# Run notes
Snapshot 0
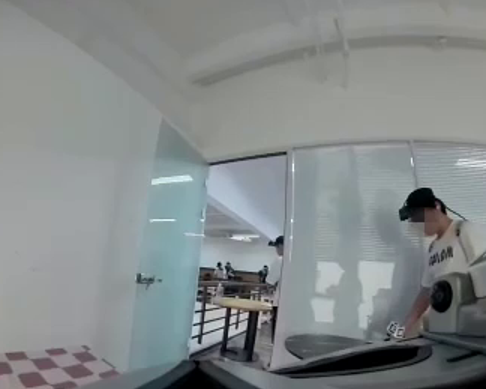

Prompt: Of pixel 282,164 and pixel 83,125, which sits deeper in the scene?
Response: pixel 282,164

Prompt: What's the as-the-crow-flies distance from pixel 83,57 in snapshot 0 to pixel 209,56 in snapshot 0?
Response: 160cm

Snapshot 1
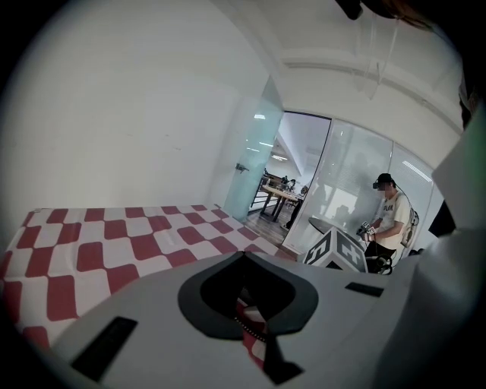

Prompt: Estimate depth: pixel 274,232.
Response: 236cm

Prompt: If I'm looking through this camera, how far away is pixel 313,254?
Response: 13cm

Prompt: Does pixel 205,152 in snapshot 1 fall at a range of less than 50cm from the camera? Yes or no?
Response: no

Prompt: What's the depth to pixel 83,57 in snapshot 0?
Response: 129cm

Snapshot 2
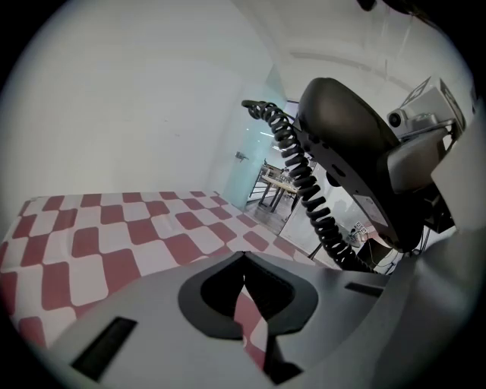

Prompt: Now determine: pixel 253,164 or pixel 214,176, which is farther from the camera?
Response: pixel 253,164

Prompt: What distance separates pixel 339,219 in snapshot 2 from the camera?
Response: 151cm

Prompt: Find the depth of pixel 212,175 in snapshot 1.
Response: 125cm

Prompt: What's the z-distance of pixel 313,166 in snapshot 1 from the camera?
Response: 211cm

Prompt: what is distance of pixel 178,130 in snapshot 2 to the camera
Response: 78cm

